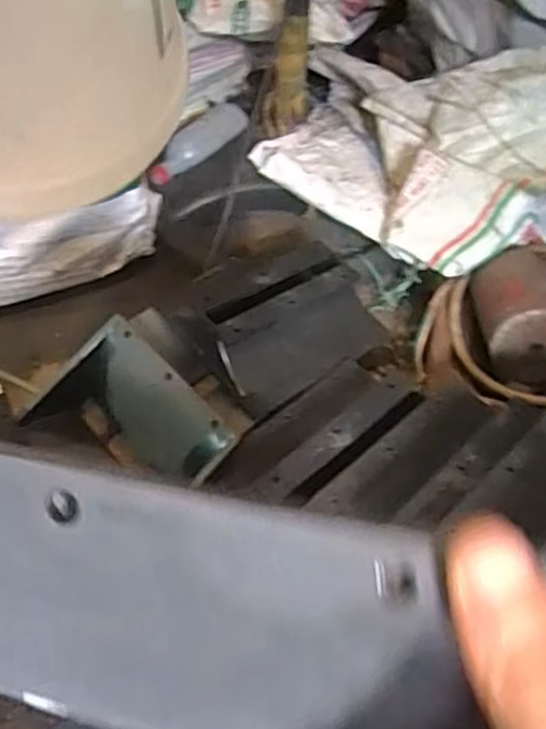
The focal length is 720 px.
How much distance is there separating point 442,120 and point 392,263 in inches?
9.51

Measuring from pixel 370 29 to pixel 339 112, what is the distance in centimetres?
44.9

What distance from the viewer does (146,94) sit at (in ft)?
0.481

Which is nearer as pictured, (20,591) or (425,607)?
(425,607)

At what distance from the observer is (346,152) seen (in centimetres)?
118.4

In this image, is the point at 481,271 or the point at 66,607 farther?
the point at 481,271

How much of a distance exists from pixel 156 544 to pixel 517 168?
95.9cm

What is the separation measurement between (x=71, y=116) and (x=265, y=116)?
1115mm

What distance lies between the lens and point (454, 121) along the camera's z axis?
1109mm

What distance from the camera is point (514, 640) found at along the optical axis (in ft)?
0.508

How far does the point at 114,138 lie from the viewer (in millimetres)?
147

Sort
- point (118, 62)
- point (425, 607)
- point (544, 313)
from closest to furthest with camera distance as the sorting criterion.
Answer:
point (118, 62), point (425, 607), point (544, 313)

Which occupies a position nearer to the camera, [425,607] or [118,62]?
[118,62]

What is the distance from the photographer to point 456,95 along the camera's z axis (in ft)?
3.648

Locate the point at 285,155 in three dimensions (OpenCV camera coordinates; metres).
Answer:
(0.021, -0.332, 1.118)

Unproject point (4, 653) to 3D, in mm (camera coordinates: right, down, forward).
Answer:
(-81, 85, 228)

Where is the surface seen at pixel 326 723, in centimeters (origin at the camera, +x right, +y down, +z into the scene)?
(1.3, 8.8, 19.4)

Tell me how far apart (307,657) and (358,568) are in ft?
0.093

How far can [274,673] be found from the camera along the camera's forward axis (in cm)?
19.4

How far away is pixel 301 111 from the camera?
1.178 m

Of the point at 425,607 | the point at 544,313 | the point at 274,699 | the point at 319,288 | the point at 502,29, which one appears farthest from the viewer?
the point at 502,29

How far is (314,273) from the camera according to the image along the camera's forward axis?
3.264 feet

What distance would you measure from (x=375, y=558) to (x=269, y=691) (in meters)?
0.050
